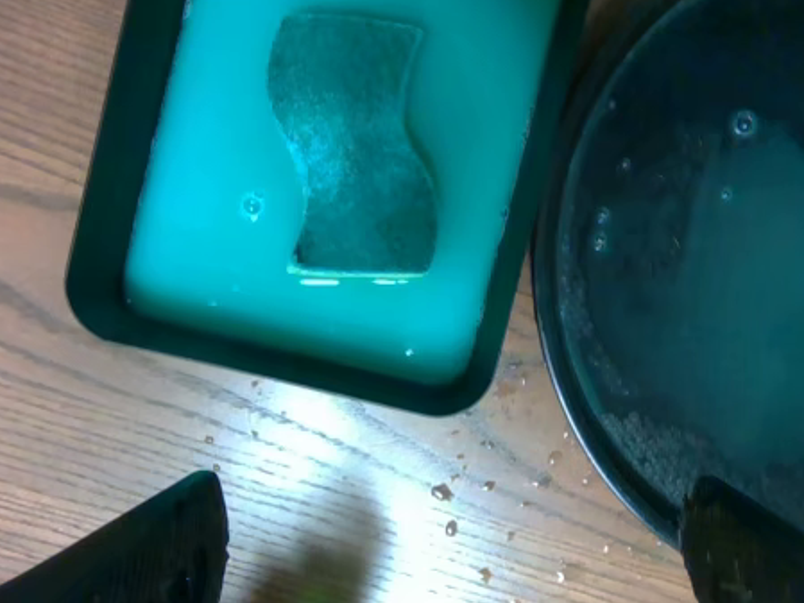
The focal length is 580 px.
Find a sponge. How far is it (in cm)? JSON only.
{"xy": [341, 58], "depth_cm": 25.6}
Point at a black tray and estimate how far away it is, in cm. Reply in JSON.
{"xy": [756, 226], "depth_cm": 30.5}
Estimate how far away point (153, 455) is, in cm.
28.8
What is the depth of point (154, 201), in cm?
27.7
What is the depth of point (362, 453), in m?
0.30
